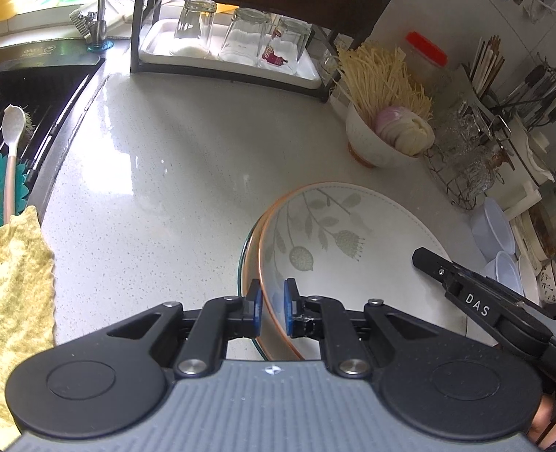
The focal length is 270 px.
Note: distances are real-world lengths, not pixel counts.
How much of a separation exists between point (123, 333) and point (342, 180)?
0.290 meters

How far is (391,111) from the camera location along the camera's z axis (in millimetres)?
264

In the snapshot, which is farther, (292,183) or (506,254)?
(506,254)

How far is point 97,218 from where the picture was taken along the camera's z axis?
194 millimetres

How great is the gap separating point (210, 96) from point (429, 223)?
34.1 cm

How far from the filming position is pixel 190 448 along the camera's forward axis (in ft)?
0.113

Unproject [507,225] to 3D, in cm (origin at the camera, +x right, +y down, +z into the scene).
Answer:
(45.1, 0.1, 40.0)

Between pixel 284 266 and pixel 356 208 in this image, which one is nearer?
pixel 284 266

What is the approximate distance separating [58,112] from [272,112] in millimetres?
275

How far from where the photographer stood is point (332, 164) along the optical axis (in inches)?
12.89

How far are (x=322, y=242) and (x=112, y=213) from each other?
176 mm

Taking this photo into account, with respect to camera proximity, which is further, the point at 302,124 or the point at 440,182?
the point at 440,182

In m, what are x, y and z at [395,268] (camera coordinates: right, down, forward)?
(0.104, 0.037, 0.227)

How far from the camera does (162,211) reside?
21.9 centimetres

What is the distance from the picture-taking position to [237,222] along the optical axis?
242mm

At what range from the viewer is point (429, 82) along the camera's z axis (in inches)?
16.54

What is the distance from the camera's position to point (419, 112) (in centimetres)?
31.2

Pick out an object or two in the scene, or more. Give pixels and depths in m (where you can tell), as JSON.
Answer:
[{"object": "pale counter", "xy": [158, 182], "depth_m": 0.230}, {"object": "sink", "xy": [26, 101]}, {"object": "white plate", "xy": [348, 230], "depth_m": 0.225}, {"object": "yellow cloth", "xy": [15, 284]}]
